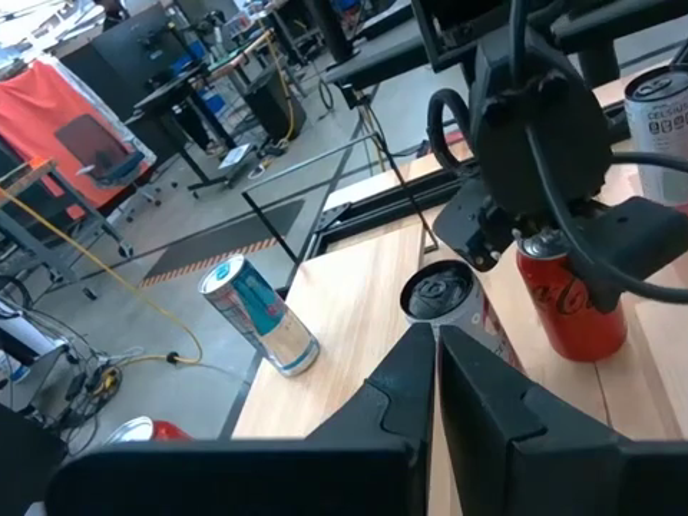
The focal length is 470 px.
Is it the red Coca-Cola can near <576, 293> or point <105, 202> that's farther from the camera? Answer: Point <105, 202>.
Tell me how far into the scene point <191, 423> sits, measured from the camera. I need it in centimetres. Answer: 214.5 cm.
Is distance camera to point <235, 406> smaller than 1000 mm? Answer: No.
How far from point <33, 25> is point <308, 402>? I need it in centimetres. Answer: 614.4 cm.
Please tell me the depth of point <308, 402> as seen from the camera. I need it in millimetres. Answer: 462 mm.
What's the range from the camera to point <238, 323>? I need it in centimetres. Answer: 46.0 cm.
